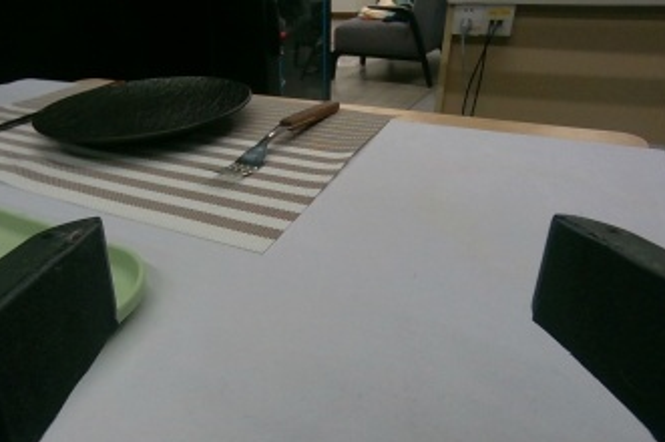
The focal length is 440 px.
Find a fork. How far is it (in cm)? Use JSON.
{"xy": [278, 129], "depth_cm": 38.4}
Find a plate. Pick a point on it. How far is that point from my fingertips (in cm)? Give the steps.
Where the fingertips would meet: at (327, 266), depth ≈ 11.2 cm
Plate: at (139, 107), depth ≈ 46.6 cm
Ahead = object depth − fingertip depth = 46.6 − 11.2 = 35.4 cm
Right of the fingertips ≈ -17.3 cm
Down from the fingertips ≈ -14.9 cm
Total distance = √(ahead² + right² + down²) = √(35.4² + (-17.3)² + (-14.9)²) = 42.1 cm
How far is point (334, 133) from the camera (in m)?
0.40
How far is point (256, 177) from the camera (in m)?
0.33
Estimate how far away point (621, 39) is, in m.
1.22
